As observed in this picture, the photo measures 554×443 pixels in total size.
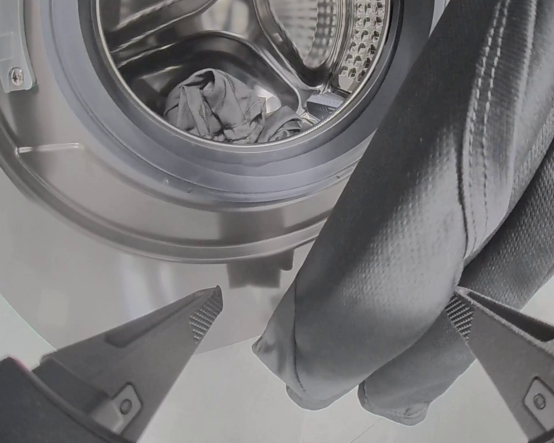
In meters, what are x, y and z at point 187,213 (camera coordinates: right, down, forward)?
(-0.073, -0.005, 0.191)

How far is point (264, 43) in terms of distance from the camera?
35.6cm

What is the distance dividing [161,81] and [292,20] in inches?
10.55

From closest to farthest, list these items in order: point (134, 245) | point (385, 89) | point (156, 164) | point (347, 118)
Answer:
point (156, 164) < point (134, 245) < point (385, 89) < point (347, 118)

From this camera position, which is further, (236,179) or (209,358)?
(209,358)

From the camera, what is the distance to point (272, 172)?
0.22 m

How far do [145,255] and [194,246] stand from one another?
43mm

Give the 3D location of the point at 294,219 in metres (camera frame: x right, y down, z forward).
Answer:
(0.018, -0.002, 0.247)

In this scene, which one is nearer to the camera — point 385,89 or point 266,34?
point 385,89

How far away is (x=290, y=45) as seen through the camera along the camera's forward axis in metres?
0.38

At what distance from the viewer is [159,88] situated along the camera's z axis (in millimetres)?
368

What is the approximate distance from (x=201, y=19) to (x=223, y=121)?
0.21 meters

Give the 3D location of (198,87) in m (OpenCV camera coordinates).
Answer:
(-0.105, -0.162, 0.262)

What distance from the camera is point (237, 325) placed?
0.34 meters

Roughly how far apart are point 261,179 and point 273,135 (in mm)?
198

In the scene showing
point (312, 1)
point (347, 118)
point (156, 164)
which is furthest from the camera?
point (312, 1)

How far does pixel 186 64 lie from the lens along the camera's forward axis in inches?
13.87

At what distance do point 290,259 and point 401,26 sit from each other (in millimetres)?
311

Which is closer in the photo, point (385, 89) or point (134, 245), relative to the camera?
point (134, 245)

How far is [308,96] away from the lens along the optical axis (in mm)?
471

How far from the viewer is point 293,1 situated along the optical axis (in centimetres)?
31.2

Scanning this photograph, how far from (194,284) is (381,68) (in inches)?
12.73

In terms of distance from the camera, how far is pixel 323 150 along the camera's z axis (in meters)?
0.25
